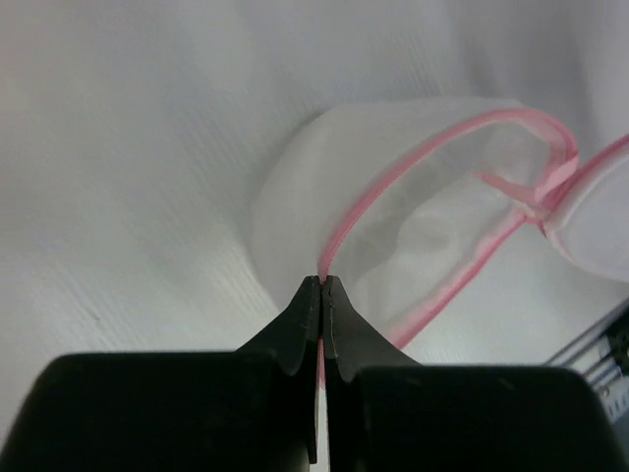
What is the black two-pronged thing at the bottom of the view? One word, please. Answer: Gripper
Please tell me whether the spot at pixel (100, 24) or the spot at pixel (355, 295) is farther from the camera. Answer: Farther: the spot at pixel (355, 295)
Taking 6 inches as the threshold, is the spot at pixel (415, 184) beyond it from the camera? Return a boolean. Answer: true
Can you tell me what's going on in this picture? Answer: A black two-fingered gripper is over a soft white item with pink edging, which lies on a plain pale surface.
Which is closer to where the photo was taken from, the spot at pixel (479, 346) or the point at (424, 226)? Answer: That's the point at (424, 226).
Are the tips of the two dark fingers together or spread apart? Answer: The tips are together.
